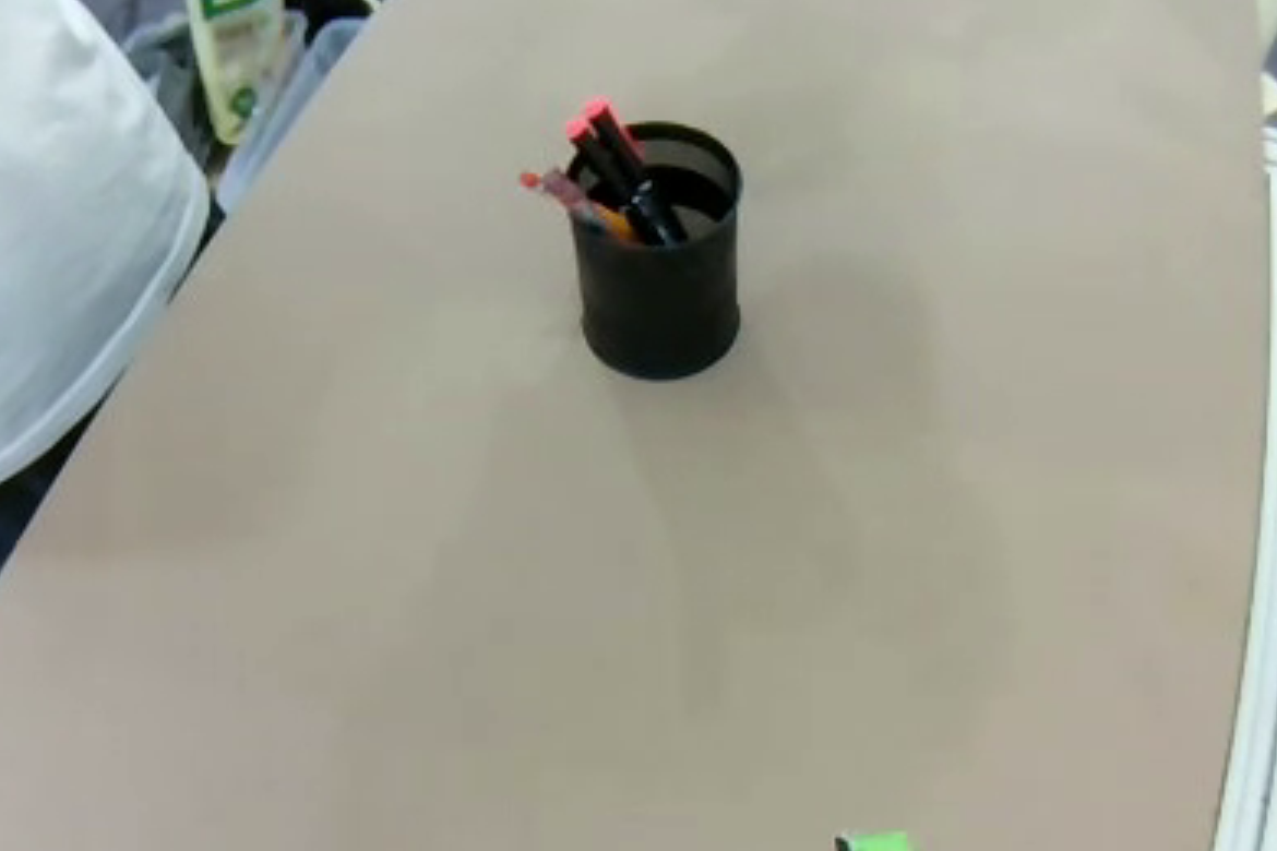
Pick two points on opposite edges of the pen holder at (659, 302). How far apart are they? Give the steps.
Physical span: about 12.7 cm
Edge pixels: (654, 378), (659, 123)
Span in pixels = sqrt((659 - 654)^2 + (378 - 123)^2) = 255 px
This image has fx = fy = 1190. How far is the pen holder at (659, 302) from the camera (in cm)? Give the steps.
Distance = focal length * physical span / span in pixels = 1190 * 12.7 / 255 = 59.3 cm
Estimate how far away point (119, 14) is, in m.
2.408
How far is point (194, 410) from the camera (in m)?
0.631
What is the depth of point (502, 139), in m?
0.692
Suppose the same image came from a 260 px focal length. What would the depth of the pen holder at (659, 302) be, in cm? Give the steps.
Distance = focal length * physical span / span in pixels = 260 * 12.7 / 255 = 12.9 cm
